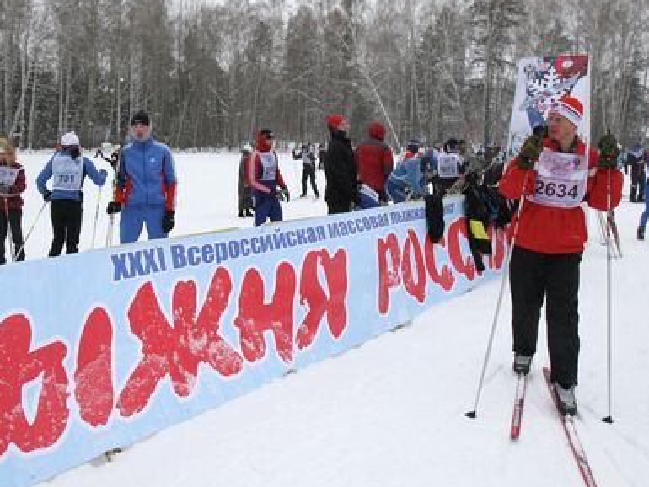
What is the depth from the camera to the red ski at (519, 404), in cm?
348.5
